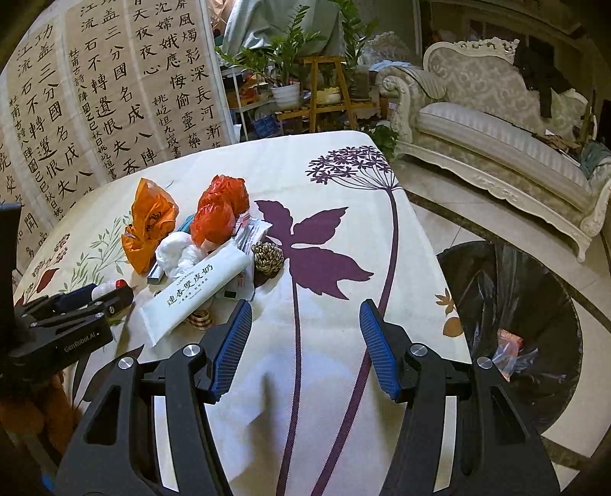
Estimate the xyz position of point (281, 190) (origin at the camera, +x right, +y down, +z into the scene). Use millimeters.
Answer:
(-28, -64, 263)

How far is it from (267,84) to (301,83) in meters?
0.265

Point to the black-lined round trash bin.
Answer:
[535, 290]

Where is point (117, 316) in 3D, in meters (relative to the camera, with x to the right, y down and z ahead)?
(-0.177, 0.065, 0.162)

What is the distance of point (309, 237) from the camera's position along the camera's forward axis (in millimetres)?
204

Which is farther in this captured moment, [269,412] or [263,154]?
[263,154]

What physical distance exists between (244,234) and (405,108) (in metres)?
1.540

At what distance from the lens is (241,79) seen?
1.250 meters

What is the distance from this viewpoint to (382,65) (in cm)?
194.9

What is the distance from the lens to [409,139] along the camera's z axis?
135.9 cm

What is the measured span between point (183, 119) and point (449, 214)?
141.4 centimetres

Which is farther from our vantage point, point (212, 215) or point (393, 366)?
point (212, 215)

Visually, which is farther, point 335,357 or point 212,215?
point 212,215

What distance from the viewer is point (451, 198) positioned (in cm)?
121.8

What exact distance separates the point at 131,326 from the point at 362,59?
322.2cm

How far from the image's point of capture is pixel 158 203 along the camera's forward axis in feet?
0.657

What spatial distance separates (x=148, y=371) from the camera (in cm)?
6.6

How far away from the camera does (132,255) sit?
181 mm
